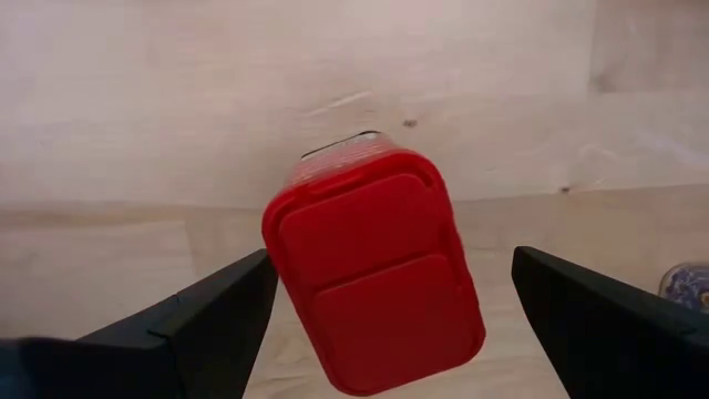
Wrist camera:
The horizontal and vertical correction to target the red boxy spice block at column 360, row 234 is 0.01 meters to the left and 0.02 meters up.
